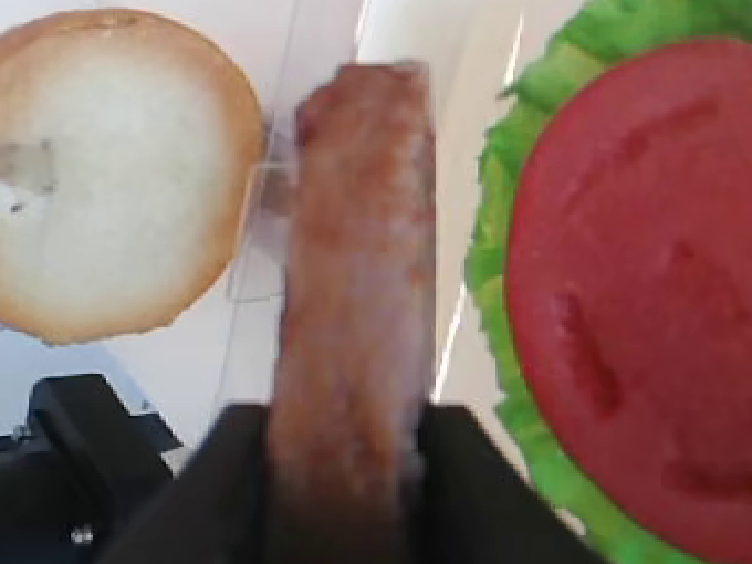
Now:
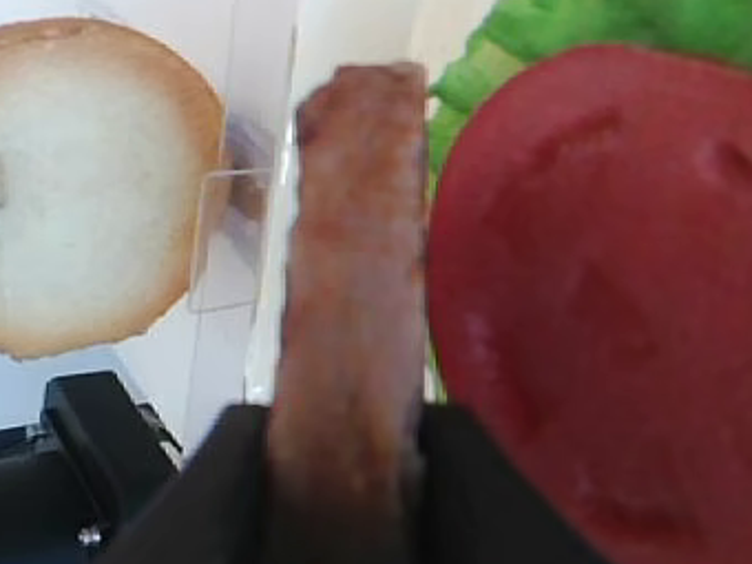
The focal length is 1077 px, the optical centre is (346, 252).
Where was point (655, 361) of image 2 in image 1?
[746, 329]
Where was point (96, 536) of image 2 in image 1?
[88, 535]
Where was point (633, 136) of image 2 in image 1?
[730, 122]
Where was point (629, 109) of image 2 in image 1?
[727, 97]
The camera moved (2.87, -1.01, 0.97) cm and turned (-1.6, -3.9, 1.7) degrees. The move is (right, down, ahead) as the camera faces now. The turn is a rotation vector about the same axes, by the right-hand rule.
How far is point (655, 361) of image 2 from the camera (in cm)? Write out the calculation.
Same point in image 1: (746, 329)
Lens distortion: small
Without the rotation = (746, 329) rotated by (1.6, 3.9, -1.7) degrees = (833, 287)
Shift in x = 833 - 655 = 178 px
Pixels from centre = 833 - 346 = 487 px
Depth = (focal length × move right - pixels from centre × move ahead) / shift = (1077 × 2.87 - 487 × 0.97) / 178 = (3090.99 - 472.39) / 178 = 2618.6 / 178 = 14.7 cm
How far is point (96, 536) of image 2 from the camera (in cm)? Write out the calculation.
Same point in image 1: (88, 535)
Lens distortion: small
Without the rotation = (88, 535) rotated by (1.6, 3.9, -1.7) degrees = (174, 506)
Shift in x = 174 - 96 = 78 px
Pixels from centre = 174 - 346 = -172 px
Depth = (focal length × move right - pixels from centre × move ahead) / shift = (1077 × 2.87 - (-172) × 0.97) / 78 = (3090.99 - (-166.84)) / 78 = 3257.83 / 78 = 41.8 cm
